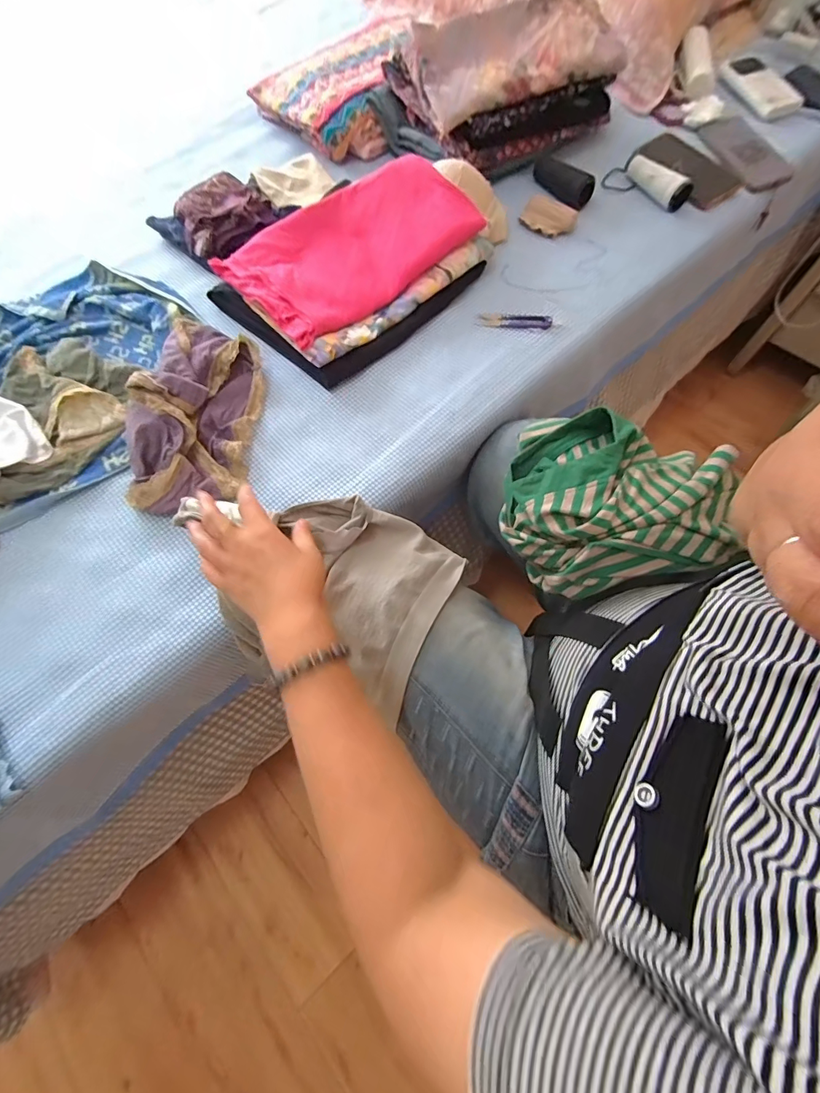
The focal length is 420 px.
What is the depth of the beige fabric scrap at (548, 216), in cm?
63.1
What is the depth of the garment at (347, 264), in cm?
56.5
